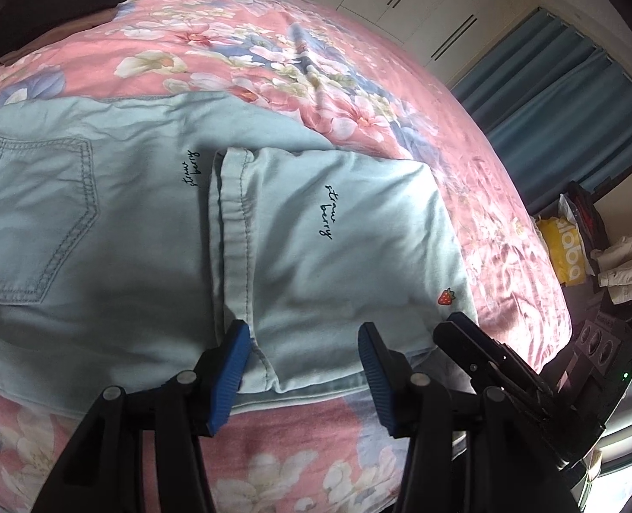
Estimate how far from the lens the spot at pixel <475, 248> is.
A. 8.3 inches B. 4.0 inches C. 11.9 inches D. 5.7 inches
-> C. 11.9 inches
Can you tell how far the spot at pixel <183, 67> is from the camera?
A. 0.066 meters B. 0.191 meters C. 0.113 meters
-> B. 0.191 meters
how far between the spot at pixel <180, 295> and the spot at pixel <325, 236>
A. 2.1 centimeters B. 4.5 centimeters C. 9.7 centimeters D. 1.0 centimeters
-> C. 9.7 centimeters
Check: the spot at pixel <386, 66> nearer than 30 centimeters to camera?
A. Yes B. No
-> B. No
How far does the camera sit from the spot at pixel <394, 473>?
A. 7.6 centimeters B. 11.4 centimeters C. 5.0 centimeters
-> B. 11.4 centimeters
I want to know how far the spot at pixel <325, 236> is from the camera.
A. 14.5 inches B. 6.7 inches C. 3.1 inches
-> B. 6.7 inches
